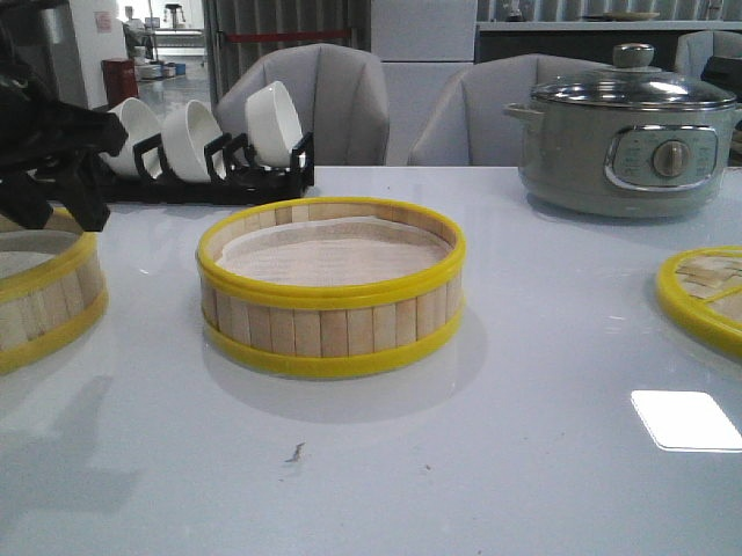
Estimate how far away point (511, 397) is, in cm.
38.6
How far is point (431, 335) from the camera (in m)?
0.420
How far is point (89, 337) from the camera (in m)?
0.460
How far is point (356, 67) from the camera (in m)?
1.525
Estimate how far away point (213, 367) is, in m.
0.421
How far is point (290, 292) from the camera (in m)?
0.382
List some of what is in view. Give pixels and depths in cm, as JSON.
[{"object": "woven bamboo steamer lid", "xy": [693, 312], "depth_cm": 44.7}, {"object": "grey electric cooking pot", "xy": [628, 163], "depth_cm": 63.6}, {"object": "glass pot lid", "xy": [633, 79], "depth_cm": 69.8}]
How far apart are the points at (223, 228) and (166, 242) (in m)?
0.180
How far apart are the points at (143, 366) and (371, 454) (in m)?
0.194
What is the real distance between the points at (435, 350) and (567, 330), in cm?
11.9
